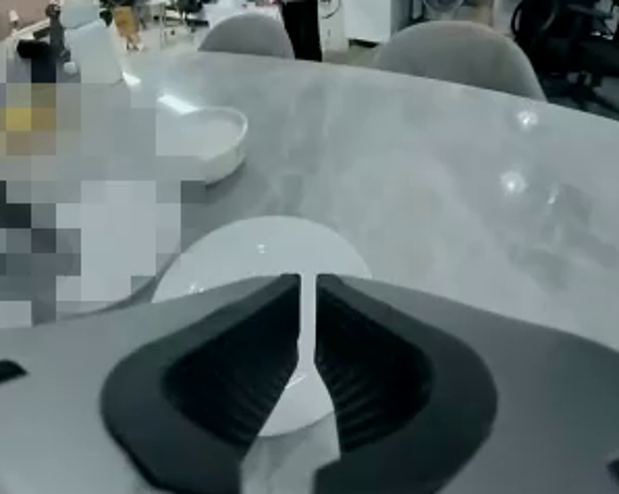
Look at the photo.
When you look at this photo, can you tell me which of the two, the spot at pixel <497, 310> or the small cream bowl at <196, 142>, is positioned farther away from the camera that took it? small cream bowl at <196, 142>
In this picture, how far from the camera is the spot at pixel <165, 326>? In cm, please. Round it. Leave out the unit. 7
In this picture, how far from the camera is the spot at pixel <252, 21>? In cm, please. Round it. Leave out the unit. 52
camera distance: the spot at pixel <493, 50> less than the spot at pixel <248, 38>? yes
